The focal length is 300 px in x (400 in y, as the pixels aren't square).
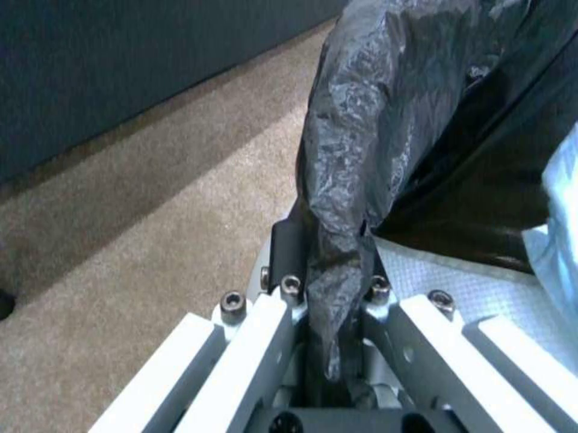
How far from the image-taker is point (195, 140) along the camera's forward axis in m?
0.560

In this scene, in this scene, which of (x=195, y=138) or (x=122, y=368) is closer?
(x=122, y=368)

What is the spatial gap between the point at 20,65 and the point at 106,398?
295 mm

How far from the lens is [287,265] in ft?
0.342

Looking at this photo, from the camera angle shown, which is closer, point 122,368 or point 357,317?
point 357,317

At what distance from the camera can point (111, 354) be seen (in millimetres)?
381

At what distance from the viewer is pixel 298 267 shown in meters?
0.104

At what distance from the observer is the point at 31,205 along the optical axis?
1.390 feet

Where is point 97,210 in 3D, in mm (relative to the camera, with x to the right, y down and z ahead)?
(-293, -5, 450)

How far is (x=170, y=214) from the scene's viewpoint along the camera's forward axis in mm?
483

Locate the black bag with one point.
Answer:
(361, 139)

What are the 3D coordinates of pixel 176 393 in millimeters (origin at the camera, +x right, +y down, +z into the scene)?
(-26, 31, 68)

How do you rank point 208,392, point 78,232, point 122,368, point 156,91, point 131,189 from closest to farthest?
point 208,392, point 156,91, point 122,368, point 78,232, point 131,189

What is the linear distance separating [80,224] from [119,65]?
0.839 feet

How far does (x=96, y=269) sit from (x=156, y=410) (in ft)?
1.416

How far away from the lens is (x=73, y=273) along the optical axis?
0.406 m

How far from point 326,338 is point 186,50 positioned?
0.992 feet

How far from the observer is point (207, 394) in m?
0.063
